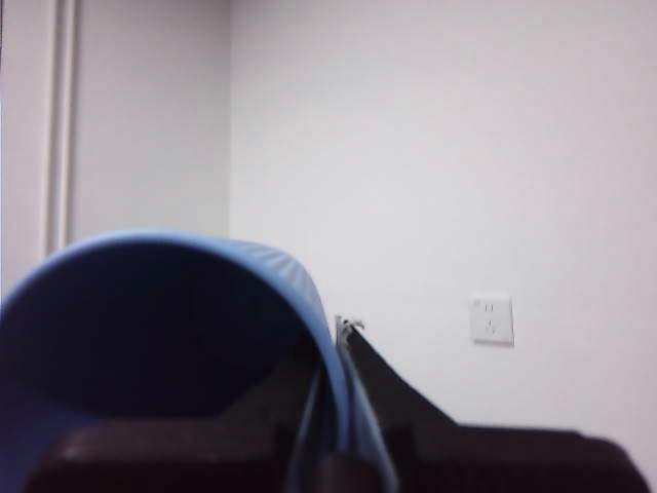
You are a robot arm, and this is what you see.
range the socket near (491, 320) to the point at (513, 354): 3.1in
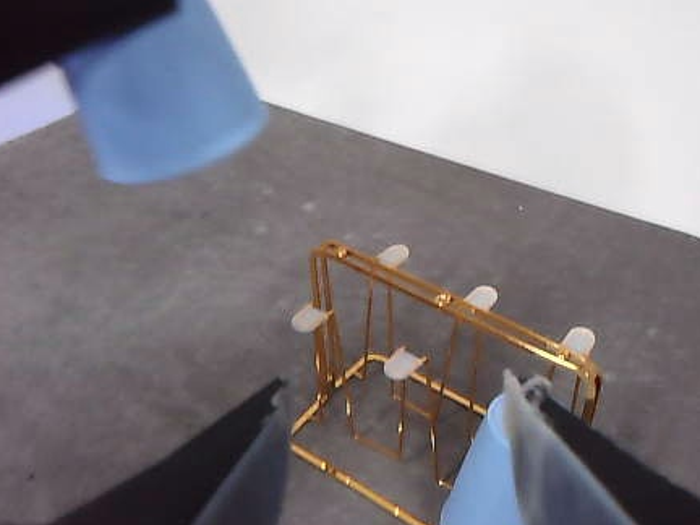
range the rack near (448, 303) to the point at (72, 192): 23.0in
